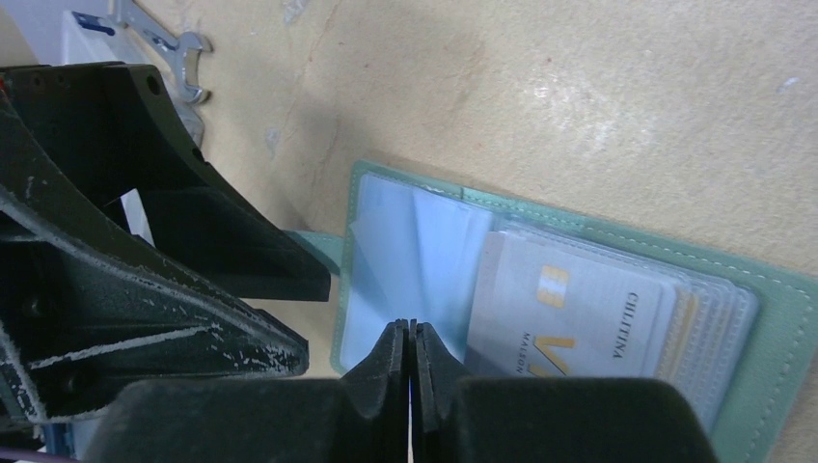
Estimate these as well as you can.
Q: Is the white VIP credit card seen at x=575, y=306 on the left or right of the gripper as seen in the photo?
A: I'm going with right.
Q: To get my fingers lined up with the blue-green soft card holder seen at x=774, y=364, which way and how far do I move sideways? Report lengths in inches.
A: That's 3.5 in right.
